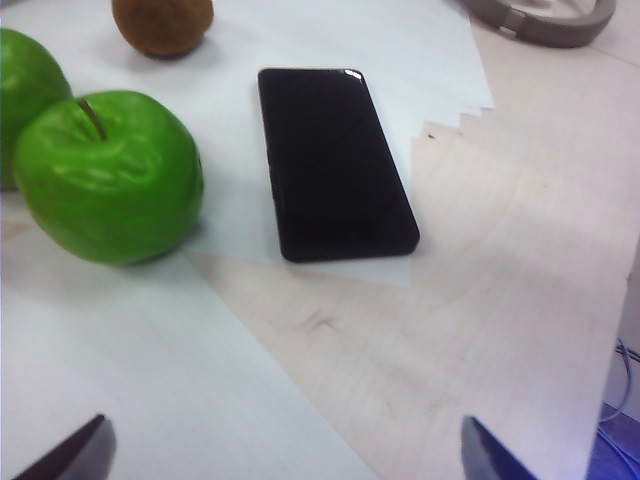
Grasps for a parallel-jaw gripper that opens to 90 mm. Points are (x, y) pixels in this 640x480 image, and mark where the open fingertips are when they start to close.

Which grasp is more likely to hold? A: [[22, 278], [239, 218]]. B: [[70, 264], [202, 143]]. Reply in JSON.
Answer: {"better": "B", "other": "slips"}

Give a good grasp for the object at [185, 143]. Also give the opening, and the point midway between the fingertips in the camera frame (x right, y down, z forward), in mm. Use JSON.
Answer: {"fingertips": [[8, 207], [212, 158]], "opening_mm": 90, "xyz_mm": [-99, -28, 213]}

